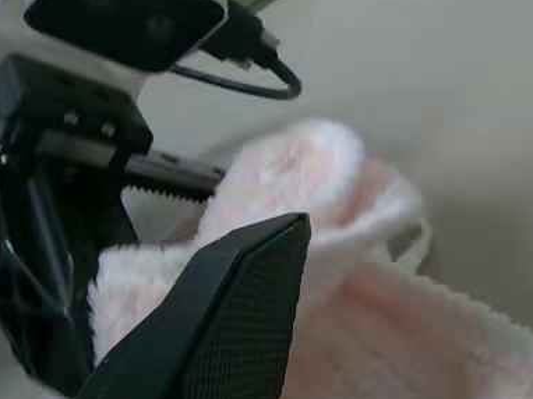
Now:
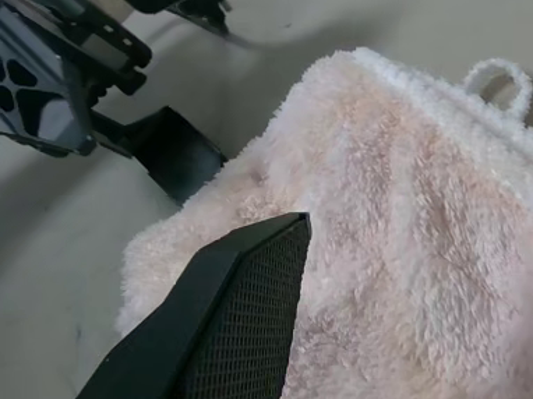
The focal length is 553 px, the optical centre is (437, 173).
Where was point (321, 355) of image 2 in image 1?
out of view
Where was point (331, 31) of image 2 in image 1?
hidden
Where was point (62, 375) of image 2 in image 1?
out of view
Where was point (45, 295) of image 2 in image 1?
out of view
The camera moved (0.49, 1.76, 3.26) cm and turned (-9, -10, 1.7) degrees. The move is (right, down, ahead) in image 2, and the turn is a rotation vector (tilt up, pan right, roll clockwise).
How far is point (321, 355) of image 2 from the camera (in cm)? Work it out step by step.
In image 1: out of view, so can't triangulate
Depth by eye ≈ 13.9 cm
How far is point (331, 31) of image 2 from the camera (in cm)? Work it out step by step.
In image 1: hidden, so can't triangulate
Depth by eye ≈ 27.7 cm
